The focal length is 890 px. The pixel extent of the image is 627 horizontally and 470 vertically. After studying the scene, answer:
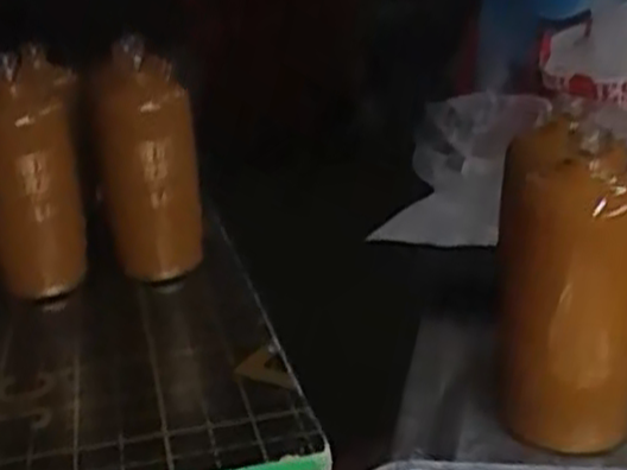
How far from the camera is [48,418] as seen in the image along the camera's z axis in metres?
0.561

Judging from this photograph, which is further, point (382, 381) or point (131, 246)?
point (382, 381)

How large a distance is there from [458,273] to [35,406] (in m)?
0.397

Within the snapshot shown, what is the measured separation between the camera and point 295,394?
22.12 inches

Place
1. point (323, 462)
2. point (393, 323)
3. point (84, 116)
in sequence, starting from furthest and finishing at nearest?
point (393, 323)
point (84, 116)
point (323, 462)

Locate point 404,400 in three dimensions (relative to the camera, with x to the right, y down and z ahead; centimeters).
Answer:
(9.9, 18.1, 98.3)

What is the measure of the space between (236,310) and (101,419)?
171 mm

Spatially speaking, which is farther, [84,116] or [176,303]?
[84,116]

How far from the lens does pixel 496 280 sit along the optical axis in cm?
75.3

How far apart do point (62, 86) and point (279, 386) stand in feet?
1.668

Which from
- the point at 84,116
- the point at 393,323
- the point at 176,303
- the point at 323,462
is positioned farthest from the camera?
the point at 393,323

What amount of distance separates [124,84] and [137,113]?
0.032 metres

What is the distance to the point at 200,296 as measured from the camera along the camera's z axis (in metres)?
0.744

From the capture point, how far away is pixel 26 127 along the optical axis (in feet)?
2.484

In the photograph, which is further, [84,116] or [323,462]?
[84,116]

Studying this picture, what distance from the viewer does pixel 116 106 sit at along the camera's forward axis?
0.795m

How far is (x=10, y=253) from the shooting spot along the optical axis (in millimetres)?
773

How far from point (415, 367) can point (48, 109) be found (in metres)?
0.453

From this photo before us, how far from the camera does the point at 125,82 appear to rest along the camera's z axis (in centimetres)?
79.0

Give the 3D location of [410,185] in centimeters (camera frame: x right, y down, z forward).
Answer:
(9.8, -5.0, 90.9)

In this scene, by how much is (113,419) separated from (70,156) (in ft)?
1.057

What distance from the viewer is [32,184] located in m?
0.744

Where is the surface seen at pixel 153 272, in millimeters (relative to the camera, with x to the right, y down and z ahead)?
(-144, 34, 799)
